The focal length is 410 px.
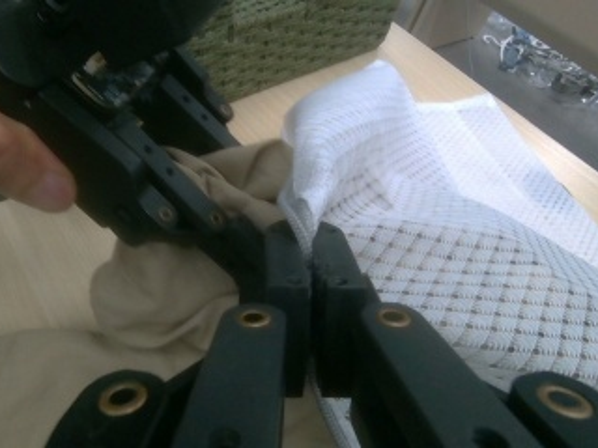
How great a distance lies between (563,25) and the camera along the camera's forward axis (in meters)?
1.483

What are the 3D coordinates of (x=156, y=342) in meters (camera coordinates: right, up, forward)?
(-0.067, -0.056, 0.185)

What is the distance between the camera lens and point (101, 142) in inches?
4.81

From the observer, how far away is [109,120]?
0.417 ft

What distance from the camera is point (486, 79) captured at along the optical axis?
6.648 feet

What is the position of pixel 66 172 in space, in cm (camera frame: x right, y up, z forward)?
(-7.7, 1.7, 12.8)

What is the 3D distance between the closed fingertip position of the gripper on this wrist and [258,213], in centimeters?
4.0

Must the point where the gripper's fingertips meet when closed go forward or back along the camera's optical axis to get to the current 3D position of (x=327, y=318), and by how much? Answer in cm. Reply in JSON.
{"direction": "back", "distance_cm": 3.6}

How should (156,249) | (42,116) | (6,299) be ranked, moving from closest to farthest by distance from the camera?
(42,116) → (156,249) → (6,299)

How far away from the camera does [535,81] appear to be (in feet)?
6.962

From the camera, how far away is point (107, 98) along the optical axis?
0.124m

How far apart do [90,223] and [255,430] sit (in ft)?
0.801

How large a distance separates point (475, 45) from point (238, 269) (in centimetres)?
244.1

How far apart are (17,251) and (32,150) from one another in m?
0.147

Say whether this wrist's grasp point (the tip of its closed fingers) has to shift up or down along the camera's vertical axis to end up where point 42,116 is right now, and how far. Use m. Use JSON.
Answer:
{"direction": "up", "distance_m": 0.039}

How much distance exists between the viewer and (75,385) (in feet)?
0.654

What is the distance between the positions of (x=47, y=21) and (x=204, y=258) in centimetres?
9.4

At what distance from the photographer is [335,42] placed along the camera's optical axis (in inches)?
15.60

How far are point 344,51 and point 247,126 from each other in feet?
0.494

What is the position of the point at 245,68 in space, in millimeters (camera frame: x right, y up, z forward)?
(-45, 130, 334)

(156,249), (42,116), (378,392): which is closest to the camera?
(378,392)

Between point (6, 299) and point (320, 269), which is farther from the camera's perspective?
point (6, 299)

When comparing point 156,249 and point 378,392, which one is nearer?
point 378,392

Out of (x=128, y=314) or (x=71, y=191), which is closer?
(x=71, y=191)

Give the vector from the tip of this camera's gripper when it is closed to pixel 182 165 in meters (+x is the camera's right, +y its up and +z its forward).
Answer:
(-0.044, 0.029, 0.042)

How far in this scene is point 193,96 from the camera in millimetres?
171

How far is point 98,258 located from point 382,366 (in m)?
0.226
